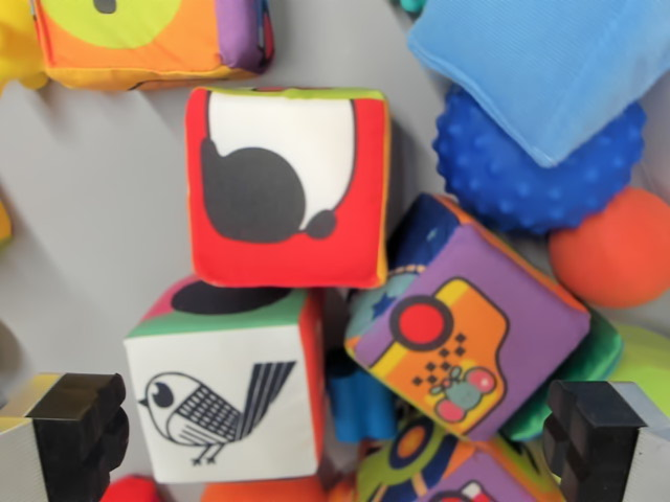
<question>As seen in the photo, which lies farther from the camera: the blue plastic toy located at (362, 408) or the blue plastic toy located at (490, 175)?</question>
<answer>blue plastic toy located at (362, 408)</answer>
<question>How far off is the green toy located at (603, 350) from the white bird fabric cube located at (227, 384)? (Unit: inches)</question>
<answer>6.6</answer>
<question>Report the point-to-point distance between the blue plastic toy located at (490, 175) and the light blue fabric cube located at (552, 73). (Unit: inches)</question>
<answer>2.1</answer>
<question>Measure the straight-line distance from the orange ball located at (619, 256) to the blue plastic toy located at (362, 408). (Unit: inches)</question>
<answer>5.9</answer>
